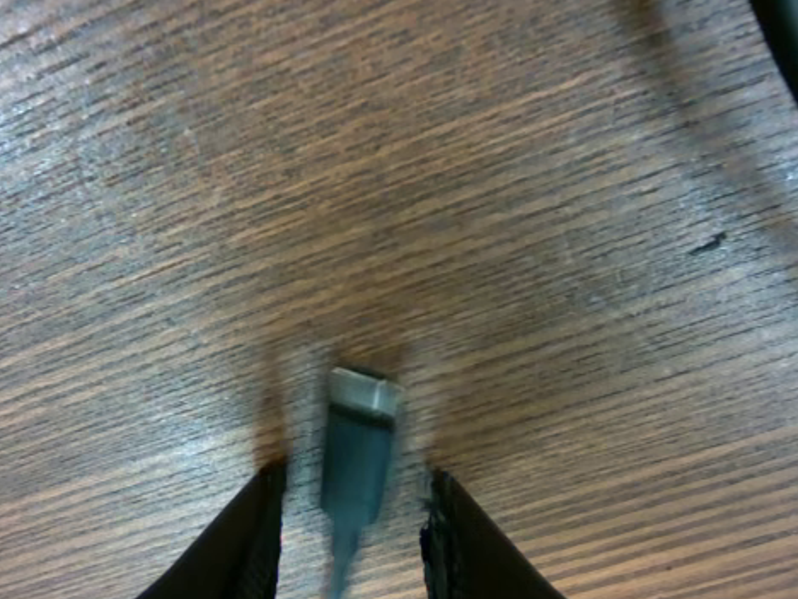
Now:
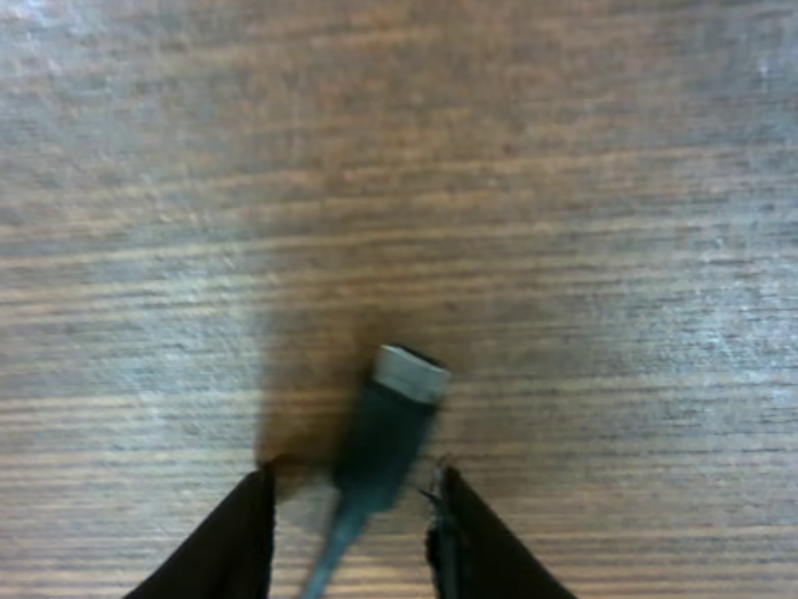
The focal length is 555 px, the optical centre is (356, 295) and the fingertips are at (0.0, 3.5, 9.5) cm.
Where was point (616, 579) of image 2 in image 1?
[597, 536]
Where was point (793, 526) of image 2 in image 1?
[744, 439]
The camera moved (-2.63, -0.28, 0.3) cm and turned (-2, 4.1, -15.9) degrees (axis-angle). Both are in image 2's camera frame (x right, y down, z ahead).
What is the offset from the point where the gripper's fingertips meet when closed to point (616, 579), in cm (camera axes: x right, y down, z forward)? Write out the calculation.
Same point in image 1: (597, 536)
Lens distortion: small
With the camera's turn undone = (597, 536) rotated by (2, -4.1, 15.9) degrees = (479, 557)
Disparity in x = 479 - 616 = -137 px
Pixels from centre = 479 - 356 = 123 px
Depth = (focal length × move right - pixels from centre × move ahead) / disparity = (555 × (-2.63) - 123 × 0.3) / (-137) = (-1459.65 - 36.9) / (-137) = -1496.55 / (-137) = 10.9 cm
Right of the camera = (x - centre x) × depth / focal length = (616 - 356) × 10.9 / 555 = 5.1 cm
Down from the camera = (y - centre y) × depth / focal length = (579 - 295) × 10.9 / 555 = 5.6 cm
From the fingertips = (right, down, depth) - fingertips = (5.1, 5.6, 10.9) - (0.0, 3.5, 9.5) = (5.1, 2.1, 1.4) cm
Is that point where the fingertips would close? no
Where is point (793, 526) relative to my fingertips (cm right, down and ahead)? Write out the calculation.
Same point in image 1: (744, 439)
Lens distortion: small
With the camera's turn undone = (744, 439) rotated by (2, -4.1, 15.9) degrees = (636, 503)
Disparity in x = 636 - 793 = -157 px
Pixels from centre = 636 - 356 = 280 px
Depth = (focal length × move right - pixels from centre × move ahead) / disparity = (555 × (-2.63) - 280 × 0.3) / (-157) = (-1459.65 - 84) / (-157) = -1543.65 / (-157) = 9.8 cm
Right of the camera = (x - centre x) × depth / focal length = (793 - 356) × 9.8 / 555 = 7.7 cm
Down from the camera = (y - centre y) × depth / focal length = (526 - 295) × 9.8 / 555 = 4.1 cm
From the fingertips = (right, down, depth) - fingertips = (7.7, 4.1, 9.8) - (0.0, 3.5, 9.5) = (7.7, 0.6, 0.3) cm
Is that point where the fingertips would close? no
